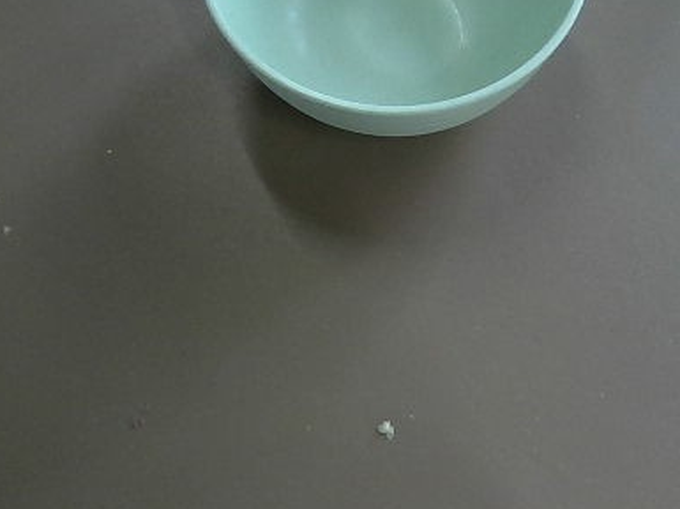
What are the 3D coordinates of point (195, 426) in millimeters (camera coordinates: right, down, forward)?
(-49, 58, 284)

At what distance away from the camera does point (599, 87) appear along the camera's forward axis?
1.035 ft

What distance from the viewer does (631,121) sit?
0.310m

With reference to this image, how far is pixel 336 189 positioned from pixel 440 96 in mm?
53

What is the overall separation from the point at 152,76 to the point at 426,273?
134 mm

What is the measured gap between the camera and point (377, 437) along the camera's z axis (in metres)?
0.279

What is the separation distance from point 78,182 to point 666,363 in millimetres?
225

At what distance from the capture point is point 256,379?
0.287 meters

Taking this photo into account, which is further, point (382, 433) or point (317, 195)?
point (317, 195)

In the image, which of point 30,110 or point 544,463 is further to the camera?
point 30,110

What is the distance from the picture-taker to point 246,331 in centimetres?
29.3

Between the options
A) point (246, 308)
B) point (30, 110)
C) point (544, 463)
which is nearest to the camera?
point (544, 463)

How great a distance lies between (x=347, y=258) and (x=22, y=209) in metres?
0.122

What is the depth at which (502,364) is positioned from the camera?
28.4cm

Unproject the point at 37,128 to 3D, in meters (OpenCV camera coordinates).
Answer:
(-0.116, -0.049, 0.322)

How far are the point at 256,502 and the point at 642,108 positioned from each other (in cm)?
20.5

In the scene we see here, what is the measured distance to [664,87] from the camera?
31.4cm

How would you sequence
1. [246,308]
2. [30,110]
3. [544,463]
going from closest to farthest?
[544,463]
[246,308]
[30,110]

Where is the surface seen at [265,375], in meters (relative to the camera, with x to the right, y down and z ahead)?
(-0.025, 0.042, 0.288)

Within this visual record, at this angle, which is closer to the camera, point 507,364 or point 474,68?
point 507,364

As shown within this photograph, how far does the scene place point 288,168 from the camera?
0.312 m

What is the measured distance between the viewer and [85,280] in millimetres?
302

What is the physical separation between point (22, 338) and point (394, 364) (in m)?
0.131
